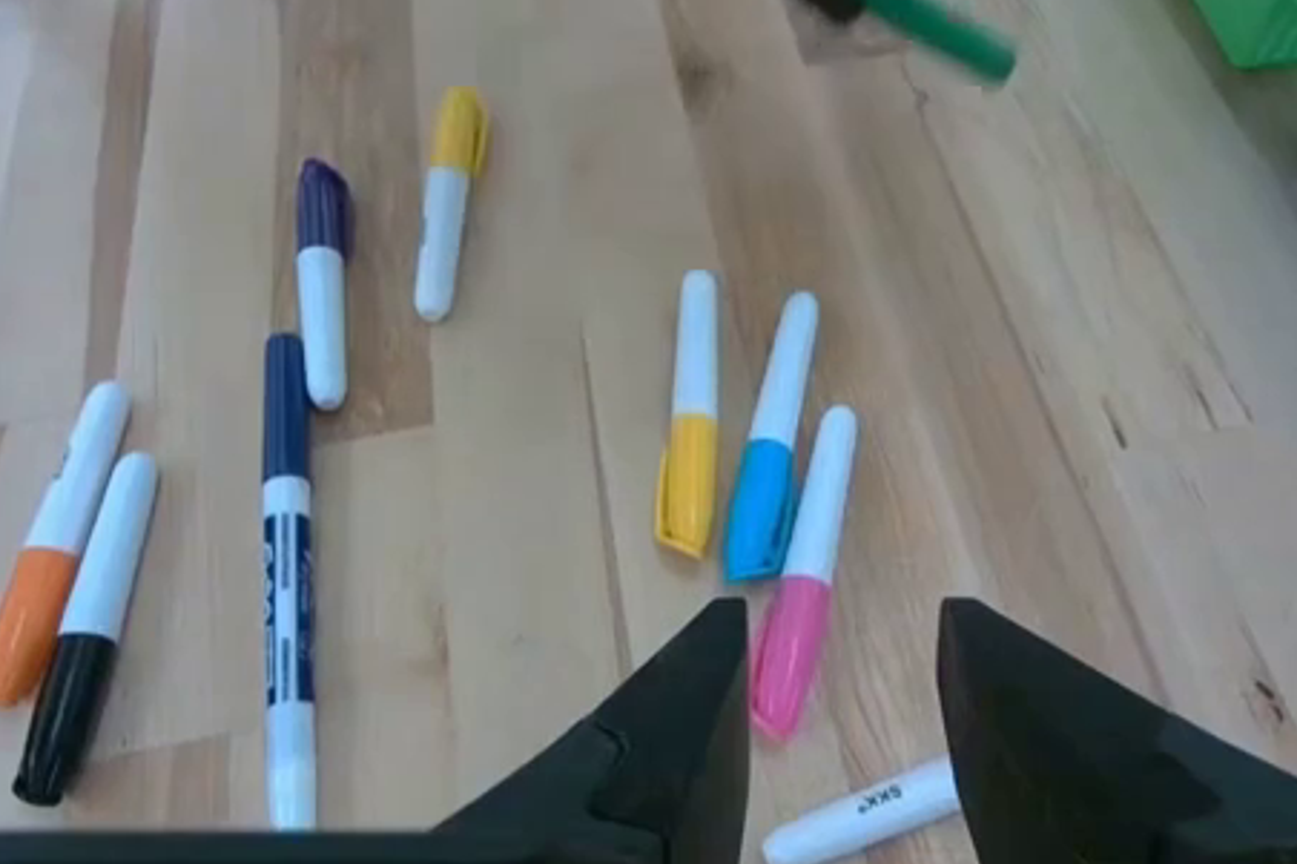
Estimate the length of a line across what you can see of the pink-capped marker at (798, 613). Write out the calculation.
Physical size: about 8.3 cm
Edges: (764, 733), (854, 419)
Size in the image = sqrt((854 - 764)^2 + (733 - 419)^2) = 327 px
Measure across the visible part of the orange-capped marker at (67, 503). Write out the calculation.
Physical size: about 8.6 cm
Edges: (1, 704), (108, 383)
Size in the image = sqrt((108 - 1)^2 + (704 - 383)^2) = 338 px
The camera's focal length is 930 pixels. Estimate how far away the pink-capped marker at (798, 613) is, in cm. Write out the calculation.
Distance = focal length * physical size / size in the image = 930 * 8.3 / 327 = 23.6 cm
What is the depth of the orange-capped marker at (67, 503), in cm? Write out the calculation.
Distance = focal length * physical size / size in the image = 930 * 8.6 / 338 = 23.7 cm
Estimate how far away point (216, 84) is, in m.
0.317
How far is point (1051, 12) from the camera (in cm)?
32.7
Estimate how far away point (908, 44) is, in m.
0.321
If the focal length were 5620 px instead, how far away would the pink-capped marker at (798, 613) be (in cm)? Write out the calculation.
Distance = focal length * physical size / size in the image = 5620 * 8.3 / 327 = 142.6 cm
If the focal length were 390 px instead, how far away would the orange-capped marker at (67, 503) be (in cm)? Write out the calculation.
Distance = focal length * physical size / size in the image = 390 * 8.6 / 338 = 9.9 cm
